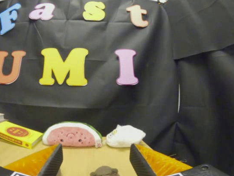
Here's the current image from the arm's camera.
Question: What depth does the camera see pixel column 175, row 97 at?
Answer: ~1.045 m

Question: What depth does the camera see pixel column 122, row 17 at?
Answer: ~1.066 m

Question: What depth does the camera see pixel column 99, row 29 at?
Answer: ~1.022 m

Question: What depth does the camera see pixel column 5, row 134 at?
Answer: ~0.475 m

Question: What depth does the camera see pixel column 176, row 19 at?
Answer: ~1.002 m

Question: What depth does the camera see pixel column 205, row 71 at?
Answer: ~0.780 m

